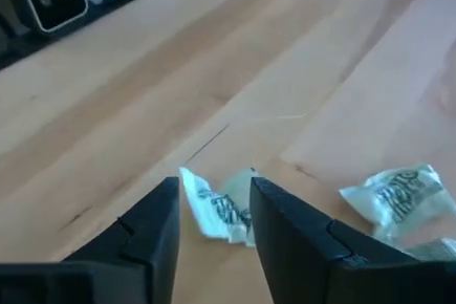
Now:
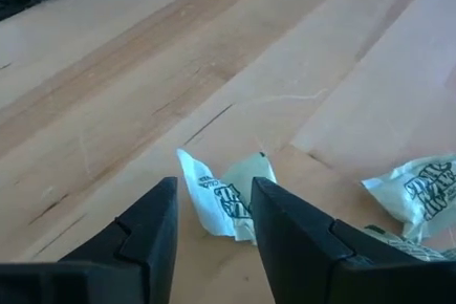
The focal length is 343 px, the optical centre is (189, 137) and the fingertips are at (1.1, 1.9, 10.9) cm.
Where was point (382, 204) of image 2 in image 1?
[355, 209]
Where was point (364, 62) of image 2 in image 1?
[347, 83]
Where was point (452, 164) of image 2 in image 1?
[418, 172]
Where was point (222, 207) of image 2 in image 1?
[218, 215]
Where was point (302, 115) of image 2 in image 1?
[290, 133]
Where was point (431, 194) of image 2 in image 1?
[399, 199]
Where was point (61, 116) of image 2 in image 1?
[81, 141]
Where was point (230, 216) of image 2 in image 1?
[224, 222]
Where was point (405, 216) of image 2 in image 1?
[375, 219]
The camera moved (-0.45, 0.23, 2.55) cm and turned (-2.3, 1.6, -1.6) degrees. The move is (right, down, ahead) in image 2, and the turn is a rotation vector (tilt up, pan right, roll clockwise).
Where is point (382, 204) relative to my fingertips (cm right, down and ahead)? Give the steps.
Same point in image 1: (355, 209)
Lens distortion: small
With the camera's turn undone = (355, 209) rotated by (2.3, -1.6, 1.6) degrees = (340, 198)
Disparity in x = 340 - 382 = -42 px
Pixels from centre = 340 - 189 = 151 px
Depth = (focal length * move right - pixels from centre * move ahead) / disparity = (343 * (-0.45) - 151 * 2.55) / (-42) = (-154.35 - 385.05) / (-42) = -539.4 / (-42) = 12.8 cm
Right of the camera = (x - centre x) * depth / focal length = (382 - 189) * 12.8 / 343 = 7.2 cm
Down from the camera = (y - centre y) * depth / focal length = (204 - 137) * 12.8 / 343 = 2.5 cm
Offset = (right, down, depth) - fingertips = (7.2, 2.5, 12.8) - (1.1, 1.9, 10.9) = (6.1, 0.6, 1.9) cm
Between the fingers? no
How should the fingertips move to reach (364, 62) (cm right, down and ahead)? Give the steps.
Same point in image 1: (347, 83)
Lens distortion: small
With the camera's turn undone = (347, 83) rotated by (2.3, -1.6, 1.6) degrees = (338, 74)
Disparity in x = 338 - 364 = -26 px
Pixels from centre = 338 - 189 = 149 px
Depth = (focal length * move right - pixels from centre * move ahead) / disparity = (343 * (-0.45) - 149 * 2.55) / (-26) = (-154.35 - 379.95) / (-26) = -534.3 / (-26) = 20.5 cm
Right of the camera = (x - centre x) * depth / focal length = (364 - 189) * 20.5 / 343 = 10.5 cm
Down from the camera = (y - centre y) * depth / focal length = (62 - 137) * 20.5 / 343 = -4.5 cm
Offset = (right, down, depth) - fingertips = (10.5, -4.5, 20.5) - (1.1, 1.9, 10.9) = (9.4, -6.4, 9.6) cm
Between the fingers? no
